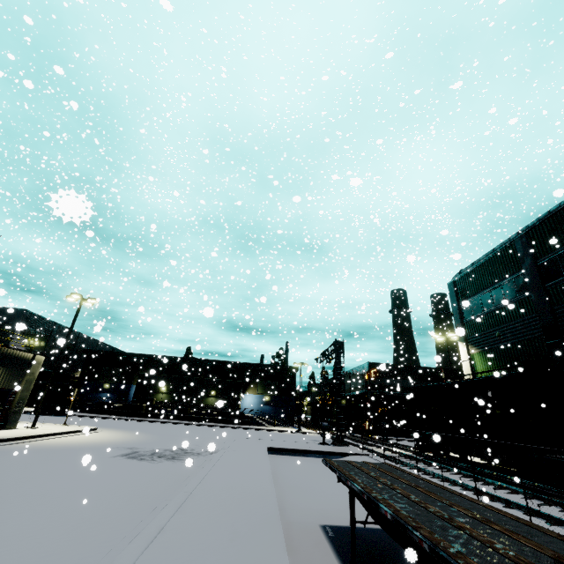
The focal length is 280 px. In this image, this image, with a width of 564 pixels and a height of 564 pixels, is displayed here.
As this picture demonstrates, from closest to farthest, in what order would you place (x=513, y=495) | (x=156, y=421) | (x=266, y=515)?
1. (x=266, y=515)
2. (x=513, y=495)
3. (x=156, y=421)

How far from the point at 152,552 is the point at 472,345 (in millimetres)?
26569

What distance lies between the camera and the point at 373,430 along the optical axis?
43.2 metres

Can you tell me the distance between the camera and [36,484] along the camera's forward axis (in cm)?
891

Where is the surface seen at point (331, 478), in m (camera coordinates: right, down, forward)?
(2.44, 9.67, 13.84)

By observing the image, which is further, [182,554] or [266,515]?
[266,515]

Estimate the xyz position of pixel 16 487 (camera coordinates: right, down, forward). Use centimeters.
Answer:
(-796, 616, 845)

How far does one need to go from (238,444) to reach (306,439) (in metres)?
14.0

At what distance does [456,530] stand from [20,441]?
21.4 meters

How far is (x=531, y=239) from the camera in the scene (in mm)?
19375

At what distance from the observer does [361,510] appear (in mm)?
9469

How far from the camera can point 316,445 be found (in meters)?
23.4

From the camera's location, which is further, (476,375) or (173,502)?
(476,375)

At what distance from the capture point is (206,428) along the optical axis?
115 feet

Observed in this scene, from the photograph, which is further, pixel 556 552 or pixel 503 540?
pixel 503 540

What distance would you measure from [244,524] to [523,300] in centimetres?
2242

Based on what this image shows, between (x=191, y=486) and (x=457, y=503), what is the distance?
7577 mm

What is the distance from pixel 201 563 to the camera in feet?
15.2

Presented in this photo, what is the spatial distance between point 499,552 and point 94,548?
22.1ft

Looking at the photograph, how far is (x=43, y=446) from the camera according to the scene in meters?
15.3

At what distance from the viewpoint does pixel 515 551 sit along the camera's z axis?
3.16 metres

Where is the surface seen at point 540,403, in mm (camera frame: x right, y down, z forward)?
(11888, 5569, 12961)

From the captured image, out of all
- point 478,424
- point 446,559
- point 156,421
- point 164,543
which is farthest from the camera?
point 156,421
